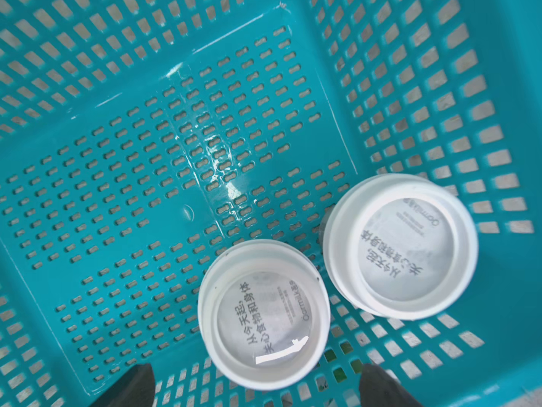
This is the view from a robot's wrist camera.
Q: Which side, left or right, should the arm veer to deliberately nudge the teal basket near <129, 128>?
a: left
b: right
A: a
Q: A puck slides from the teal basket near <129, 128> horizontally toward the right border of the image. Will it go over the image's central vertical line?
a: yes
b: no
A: a
